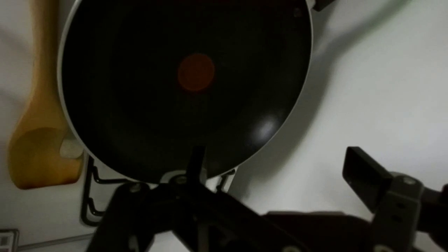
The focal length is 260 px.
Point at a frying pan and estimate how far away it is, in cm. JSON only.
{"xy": [182, 70], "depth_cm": 28.5}
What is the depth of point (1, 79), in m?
0.238
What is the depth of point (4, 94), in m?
0.246
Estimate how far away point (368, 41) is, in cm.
36.3
